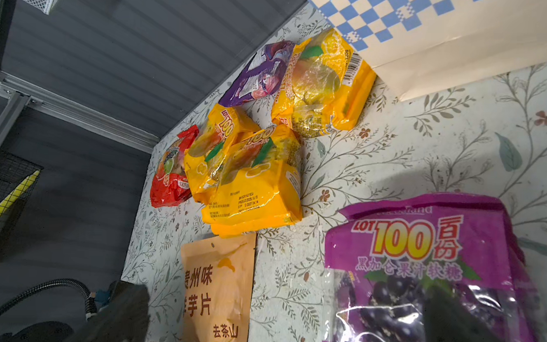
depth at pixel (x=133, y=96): 33.0 in
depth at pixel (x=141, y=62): 28.6 in
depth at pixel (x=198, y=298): 18.2 in
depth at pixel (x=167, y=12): 23.7 in
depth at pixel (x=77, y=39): 26.1 in
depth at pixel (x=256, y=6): 23.1 in
